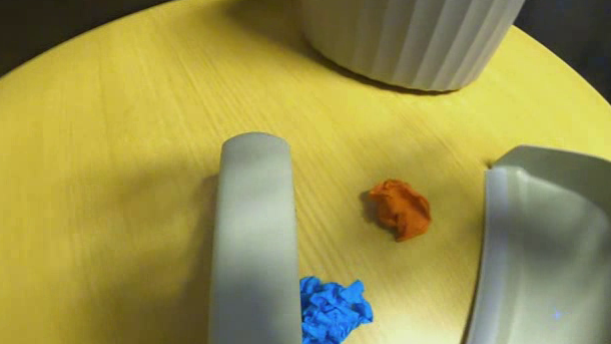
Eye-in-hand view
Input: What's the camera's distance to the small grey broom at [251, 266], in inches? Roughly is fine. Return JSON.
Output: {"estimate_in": 5}
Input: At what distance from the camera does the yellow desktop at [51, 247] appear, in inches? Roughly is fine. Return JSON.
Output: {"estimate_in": 7}
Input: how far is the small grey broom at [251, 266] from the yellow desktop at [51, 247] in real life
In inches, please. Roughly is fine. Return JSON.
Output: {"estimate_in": 8}
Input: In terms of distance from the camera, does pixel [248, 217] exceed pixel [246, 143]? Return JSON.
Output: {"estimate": false}
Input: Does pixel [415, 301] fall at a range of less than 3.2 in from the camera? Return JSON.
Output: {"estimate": false}
